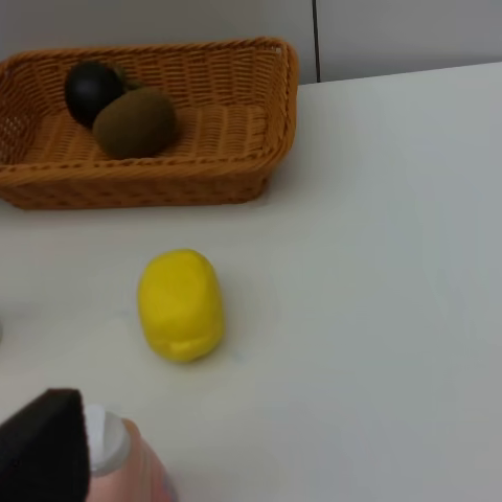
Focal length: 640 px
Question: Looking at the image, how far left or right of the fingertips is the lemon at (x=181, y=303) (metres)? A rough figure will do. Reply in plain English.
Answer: Approximately 0.06 m left.

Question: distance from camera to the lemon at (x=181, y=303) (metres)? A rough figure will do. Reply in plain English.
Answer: The lemon at (x=181, y=303) sits about 0.41 m away.

